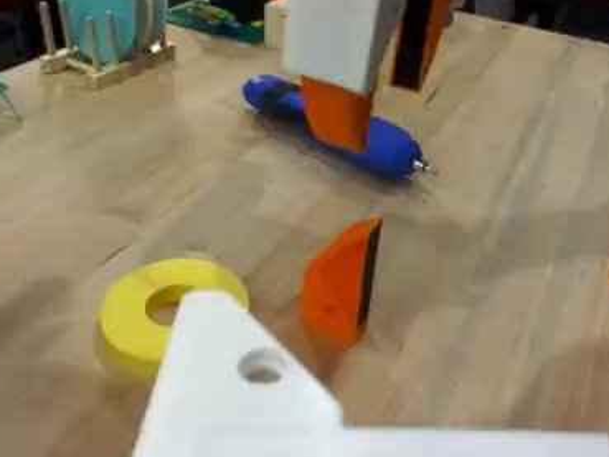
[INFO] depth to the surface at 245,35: 80 centimeters
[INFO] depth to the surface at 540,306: 41 centimeters
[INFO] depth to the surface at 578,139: 60 centimeters
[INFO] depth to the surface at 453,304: 40 centimeters
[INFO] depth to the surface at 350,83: 24 centimeters
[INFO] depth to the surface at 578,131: 61 centimeters
